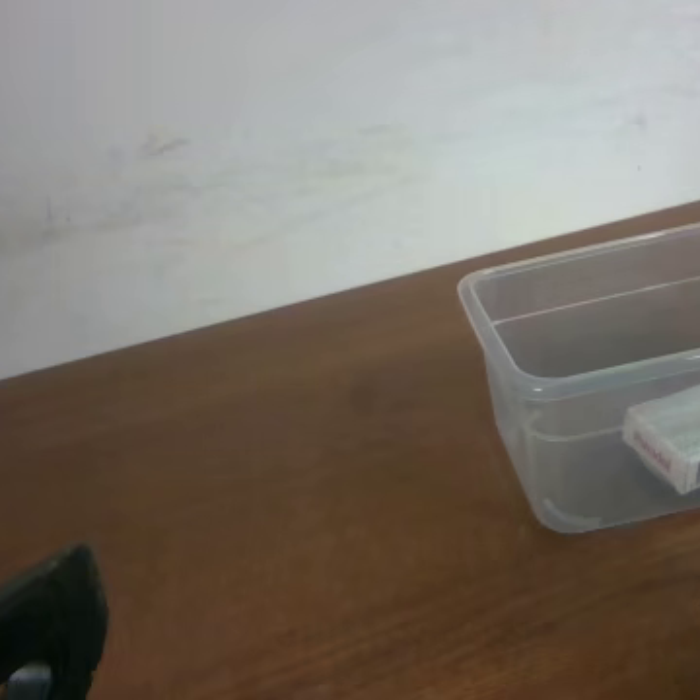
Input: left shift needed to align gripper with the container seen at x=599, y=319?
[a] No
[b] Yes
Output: [a] No
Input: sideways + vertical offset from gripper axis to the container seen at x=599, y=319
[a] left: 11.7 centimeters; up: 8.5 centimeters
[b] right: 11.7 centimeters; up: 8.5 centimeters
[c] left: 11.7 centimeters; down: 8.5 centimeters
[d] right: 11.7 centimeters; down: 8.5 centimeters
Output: [d] right: 11.7 centimeters; down: 8.5 centimeters
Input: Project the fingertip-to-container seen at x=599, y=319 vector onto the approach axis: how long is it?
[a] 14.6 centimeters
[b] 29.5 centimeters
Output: [b] 29.5 centimeters
